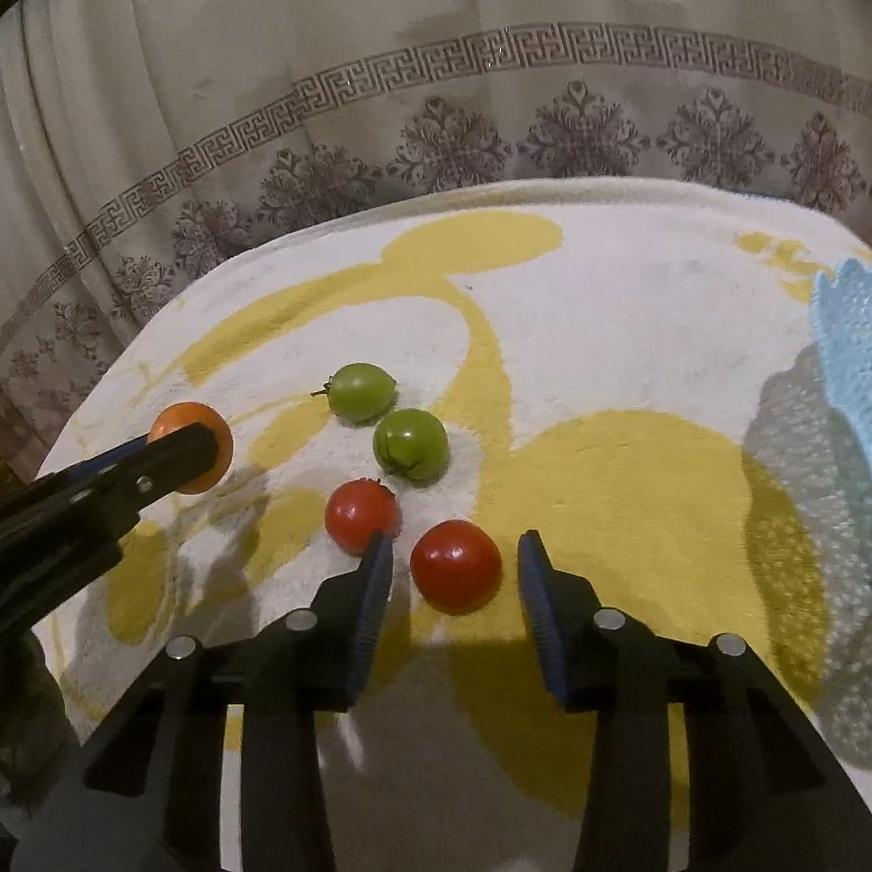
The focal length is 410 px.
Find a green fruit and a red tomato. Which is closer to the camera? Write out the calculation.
Green fruit: at (409, 437), depth ≈ 15.3 cm
Red tomato: at (454, 558), depth ≈ 11.9 cm
Compare the depths: 11.9 < 15.3
Closer to the camera: red tomato
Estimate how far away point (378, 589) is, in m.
0.101
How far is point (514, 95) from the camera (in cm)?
31.1
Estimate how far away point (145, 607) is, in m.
0.153
